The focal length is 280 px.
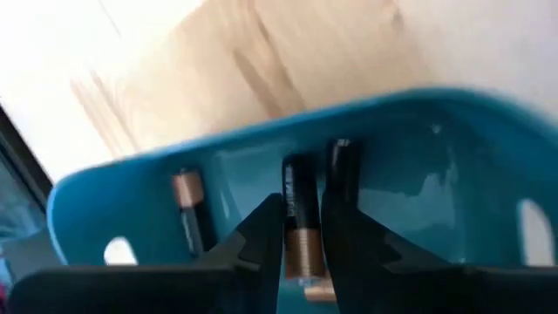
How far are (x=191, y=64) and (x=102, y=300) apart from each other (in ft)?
0.42

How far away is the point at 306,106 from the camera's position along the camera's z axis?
0.433ft

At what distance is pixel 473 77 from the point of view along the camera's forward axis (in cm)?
10.7

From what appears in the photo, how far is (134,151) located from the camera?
0.17 metres

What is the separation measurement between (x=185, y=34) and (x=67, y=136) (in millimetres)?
119

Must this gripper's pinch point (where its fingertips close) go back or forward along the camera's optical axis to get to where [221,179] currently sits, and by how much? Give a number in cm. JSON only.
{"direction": "forward", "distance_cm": 3.7}

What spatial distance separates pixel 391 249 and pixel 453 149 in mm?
71

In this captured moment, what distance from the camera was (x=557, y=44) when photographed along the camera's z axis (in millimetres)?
97

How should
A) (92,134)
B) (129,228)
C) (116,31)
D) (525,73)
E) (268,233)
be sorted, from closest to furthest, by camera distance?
(268,233) → (525,73) → (129,228) → (116,31) → (92,134)

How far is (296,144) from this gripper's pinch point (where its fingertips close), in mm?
31

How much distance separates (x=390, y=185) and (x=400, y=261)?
71mm

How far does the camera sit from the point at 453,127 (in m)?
0.11

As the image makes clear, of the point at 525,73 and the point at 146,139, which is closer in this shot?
the point at 525,73

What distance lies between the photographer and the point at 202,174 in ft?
0.48

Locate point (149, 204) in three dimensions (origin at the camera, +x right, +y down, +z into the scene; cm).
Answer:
(-6.2, 2.3, 13.5)

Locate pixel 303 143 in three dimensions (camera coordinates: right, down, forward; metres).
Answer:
(0.011, -0.006, 0.127)

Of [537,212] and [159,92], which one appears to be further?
[159,92]

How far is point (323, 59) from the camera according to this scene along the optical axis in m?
0.12

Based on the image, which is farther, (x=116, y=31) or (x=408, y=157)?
(x=116, y=31)

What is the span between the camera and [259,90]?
5.38 inches

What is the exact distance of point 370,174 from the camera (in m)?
0.12

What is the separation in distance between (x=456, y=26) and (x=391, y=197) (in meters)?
0.07

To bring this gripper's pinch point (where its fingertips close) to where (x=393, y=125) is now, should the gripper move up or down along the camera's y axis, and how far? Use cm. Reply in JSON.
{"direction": "up", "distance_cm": 3.2}

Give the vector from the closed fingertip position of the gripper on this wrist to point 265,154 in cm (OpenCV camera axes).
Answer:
(-1.7, -2.0, 2.5)

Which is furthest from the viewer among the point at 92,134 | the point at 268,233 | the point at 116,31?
the point at 92,134

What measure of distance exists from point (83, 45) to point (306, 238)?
0.549ft

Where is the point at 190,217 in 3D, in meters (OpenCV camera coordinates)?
(-0.044, 0.030, 0.142)
